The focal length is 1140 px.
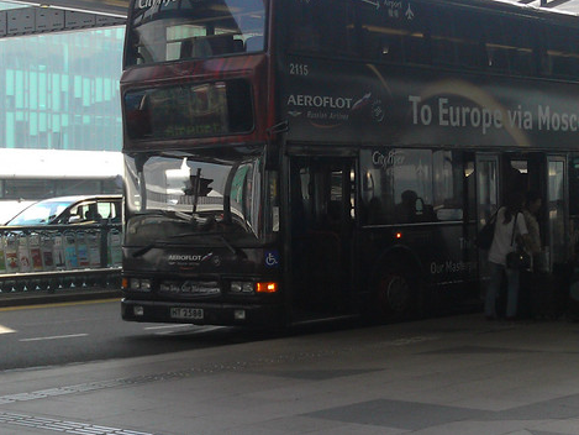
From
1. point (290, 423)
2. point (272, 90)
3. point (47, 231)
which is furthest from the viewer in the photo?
point (47, 231)

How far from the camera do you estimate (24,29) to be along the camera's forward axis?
28174 mm

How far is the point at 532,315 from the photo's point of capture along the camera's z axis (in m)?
15.4

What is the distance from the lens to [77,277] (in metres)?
22.0

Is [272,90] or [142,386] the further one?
[272,90]

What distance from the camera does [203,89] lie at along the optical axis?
1358cm

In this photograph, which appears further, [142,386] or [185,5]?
[185,5]

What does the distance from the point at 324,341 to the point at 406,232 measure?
240cm

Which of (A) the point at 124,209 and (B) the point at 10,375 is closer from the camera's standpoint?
(B) the point at 10,375

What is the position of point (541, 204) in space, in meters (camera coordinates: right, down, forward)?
(3.87, -0.20, 17.47)

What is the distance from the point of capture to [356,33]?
571 inches

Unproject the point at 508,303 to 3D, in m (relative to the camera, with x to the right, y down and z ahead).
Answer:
(2.96, 1.16, 15.40)

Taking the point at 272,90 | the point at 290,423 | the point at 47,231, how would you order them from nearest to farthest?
the point at 290,423 → the point at 272,90 → the point at 47,231

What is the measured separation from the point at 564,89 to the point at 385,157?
421 cm

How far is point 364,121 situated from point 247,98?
6.49 ft

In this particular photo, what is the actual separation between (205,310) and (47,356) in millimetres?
1930

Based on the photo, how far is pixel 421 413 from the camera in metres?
8.45

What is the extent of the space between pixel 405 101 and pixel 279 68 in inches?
98.3

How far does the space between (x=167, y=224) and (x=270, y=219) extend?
143 centimetres

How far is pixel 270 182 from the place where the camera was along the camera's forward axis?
1320cm

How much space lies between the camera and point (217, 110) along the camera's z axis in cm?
1345

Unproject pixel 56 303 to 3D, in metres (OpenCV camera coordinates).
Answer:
(-4.31, 1.58, 21.01)

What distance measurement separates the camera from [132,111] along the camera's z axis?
561 inches
